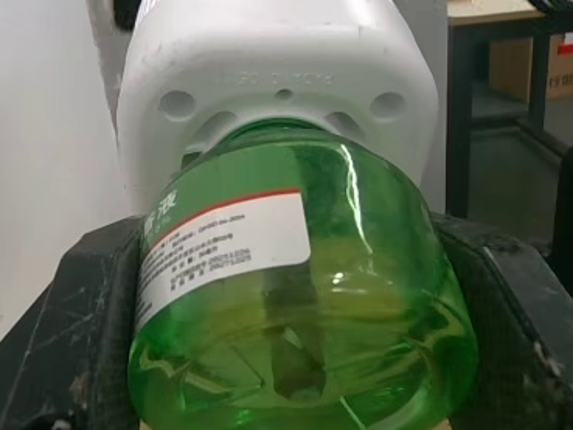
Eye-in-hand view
Need depth of the spot at pixel <353, 97> from the camera. I need it in cm.
Answer: It's about 10.0 centimeters away.
Compute the norm of the vector from the spot at pixel <378, 266> to the spot at pixel <353, 97>. I need it in cm.
Answer: ~4.0 centimeters
Where along the depth axis is the spot at pixel <378, 266>, counting from the camera, in cm?
Answer: It's about 6.8 centimeters away.
Tell which is farther away: the spot at pixel <373, 90> or the spot at pixel <64, 367>.
Answer: The spot at pixel <373, 90>, by depth.
